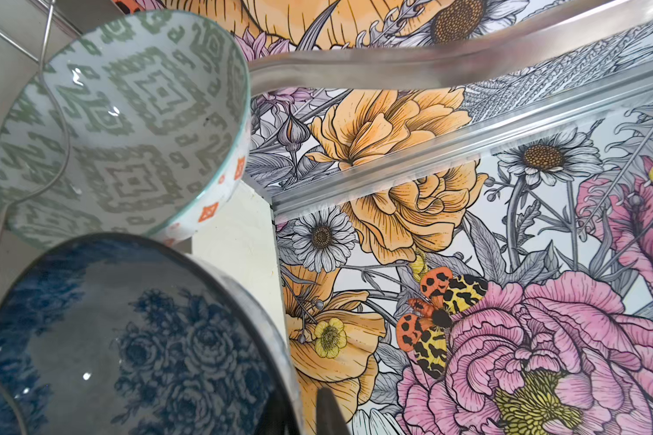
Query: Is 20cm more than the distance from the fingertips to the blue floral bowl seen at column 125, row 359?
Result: Yes
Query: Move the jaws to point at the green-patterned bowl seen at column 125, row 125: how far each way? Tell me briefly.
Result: Translate 10cm to the left and 7cm up.
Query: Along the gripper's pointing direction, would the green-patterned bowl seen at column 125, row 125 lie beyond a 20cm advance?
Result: No
